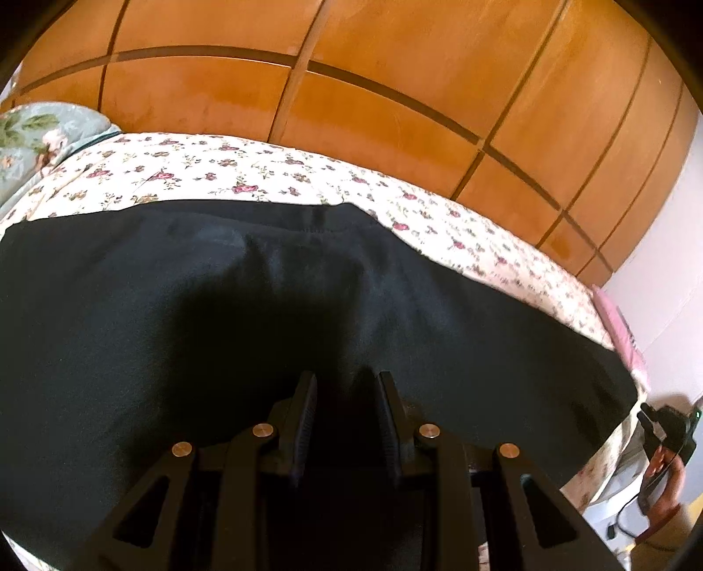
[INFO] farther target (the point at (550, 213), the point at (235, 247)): The point at (550, 213)
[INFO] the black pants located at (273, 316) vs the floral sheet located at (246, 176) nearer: The black pants
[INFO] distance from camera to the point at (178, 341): 10 cm
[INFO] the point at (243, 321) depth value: 12 cm
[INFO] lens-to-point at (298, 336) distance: 13 cm
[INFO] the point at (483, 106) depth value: 36 cm
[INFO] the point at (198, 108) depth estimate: 31 cm
